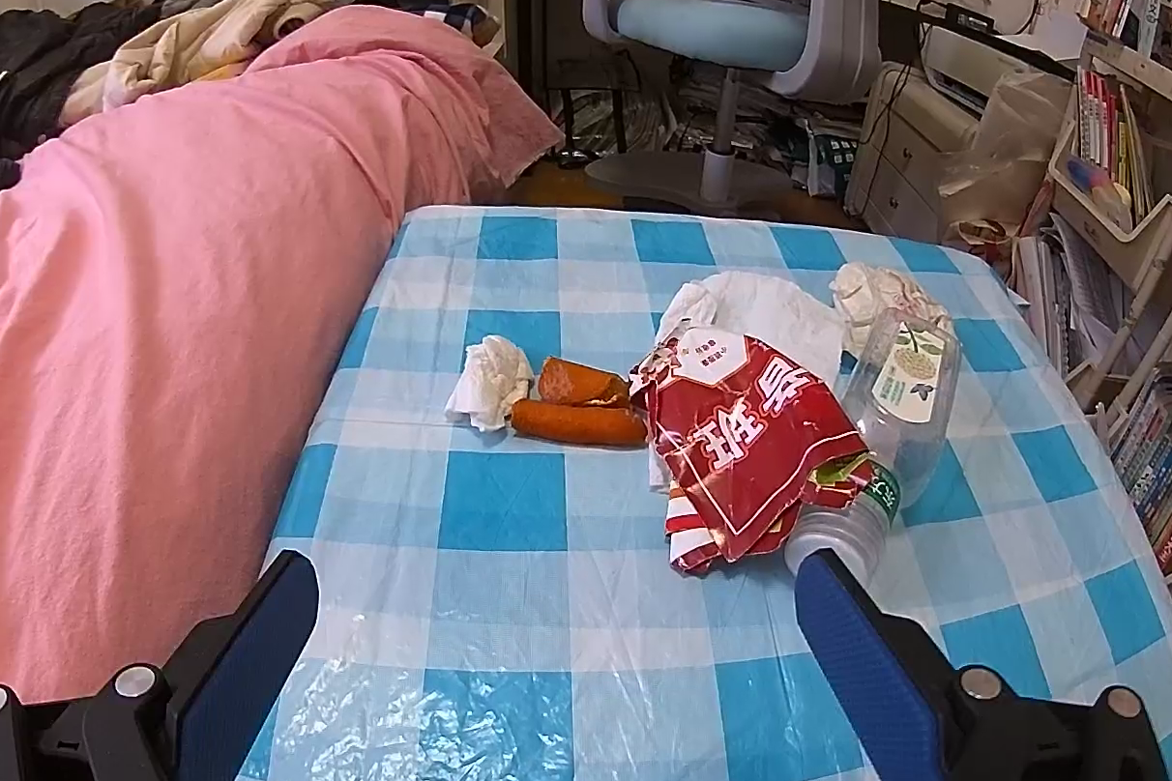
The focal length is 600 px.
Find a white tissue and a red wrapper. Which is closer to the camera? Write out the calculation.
White tissue: at (495, 378), depth ~ 30.0 cm
Red wrapper: at (747, 430), depth ~ 25.3 cm
Depths: 25.3 < 30.0
Closer to the camera: red wrapper
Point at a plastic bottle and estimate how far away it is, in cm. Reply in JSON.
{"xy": [897, 400], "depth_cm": 23.7}
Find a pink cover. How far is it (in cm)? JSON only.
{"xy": [49, 413], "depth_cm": 22.4}
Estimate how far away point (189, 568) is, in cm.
20.9
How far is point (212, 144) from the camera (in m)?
0.427
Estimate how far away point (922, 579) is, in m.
0.230
